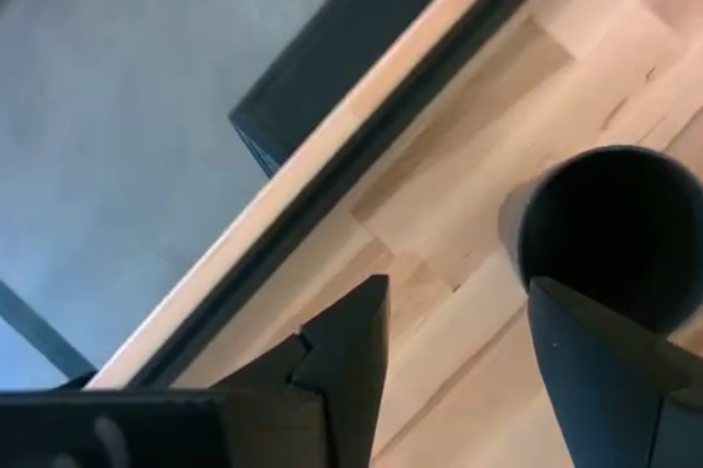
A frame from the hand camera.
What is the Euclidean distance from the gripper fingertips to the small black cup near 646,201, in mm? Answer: Around 163 millimeters, I'd say.
